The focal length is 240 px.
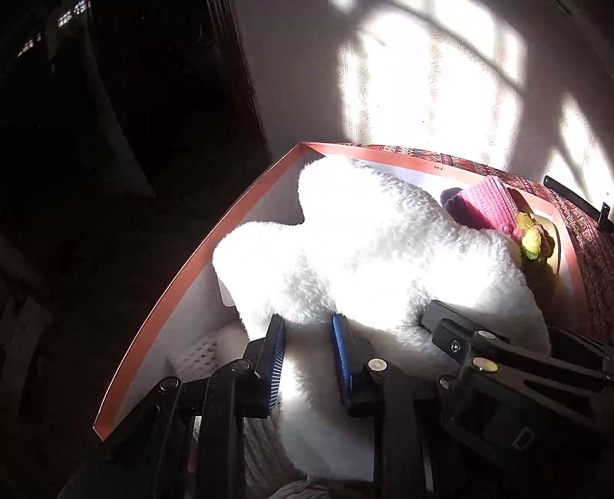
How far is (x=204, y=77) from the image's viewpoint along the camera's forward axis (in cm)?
105.0

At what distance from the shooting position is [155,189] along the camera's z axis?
1.112 metres

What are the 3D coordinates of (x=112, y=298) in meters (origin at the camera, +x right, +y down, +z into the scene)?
(-0.859, 0.175, 0.781)

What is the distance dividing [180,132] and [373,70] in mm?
1196

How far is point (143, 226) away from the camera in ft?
3.351

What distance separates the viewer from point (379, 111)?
45.8 centimetres

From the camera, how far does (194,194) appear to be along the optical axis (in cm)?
112.6

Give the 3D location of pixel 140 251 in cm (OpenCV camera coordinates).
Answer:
(-78.1, -3.3, 92.1)

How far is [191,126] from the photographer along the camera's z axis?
3.785 feet

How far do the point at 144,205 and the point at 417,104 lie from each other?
1416 mm

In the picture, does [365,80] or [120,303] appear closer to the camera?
[365,80]

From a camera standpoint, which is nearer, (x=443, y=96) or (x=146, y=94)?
(x=443, y=96)

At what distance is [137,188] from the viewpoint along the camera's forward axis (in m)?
1.124

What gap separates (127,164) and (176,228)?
1.829 feet

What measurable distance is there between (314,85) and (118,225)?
131.2 centimetres

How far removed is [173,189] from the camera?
1.187 metres

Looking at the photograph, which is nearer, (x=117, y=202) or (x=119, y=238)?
(x=119, y=238)
